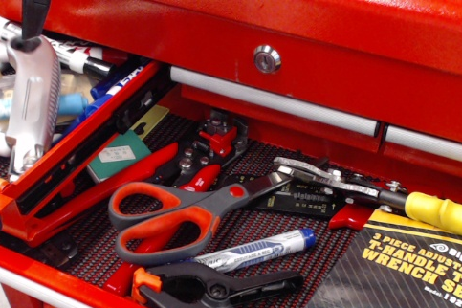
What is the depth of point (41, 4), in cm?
35.6
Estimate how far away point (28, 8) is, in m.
0.36
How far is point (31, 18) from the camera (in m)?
0.37
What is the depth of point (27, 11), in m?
0.36
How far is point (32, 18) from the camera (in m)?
0.37
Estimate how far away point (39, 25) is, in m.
0.37
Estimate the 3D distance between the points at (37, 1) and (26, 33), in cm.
2.9
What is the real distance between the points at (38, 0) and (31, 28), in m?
0.03
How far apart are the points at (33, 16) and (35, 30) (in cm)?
1.1
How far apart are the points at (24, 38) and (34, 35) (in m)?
0.008
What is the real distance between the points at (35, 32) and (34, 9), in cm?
1.9
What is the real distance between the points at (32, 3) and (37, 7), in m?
0.004
